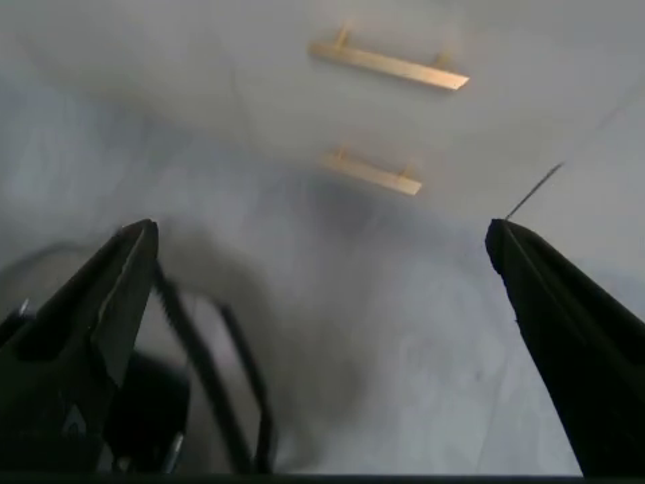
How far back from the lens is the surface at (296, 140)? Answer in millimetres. It's 675 mm away.
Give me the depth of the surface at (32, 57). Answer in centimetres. Its depth is about 73.1 cm.
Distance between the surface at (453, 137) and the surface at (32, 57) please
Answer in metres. Estimated: 0.721 m.
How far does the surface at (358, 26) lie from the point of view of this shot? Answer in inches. The camera is 16.5 in from the surface at (358, 26).
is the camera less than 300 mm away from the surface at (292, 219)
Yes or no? No
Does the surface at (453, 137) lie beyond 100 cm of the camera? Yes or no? No
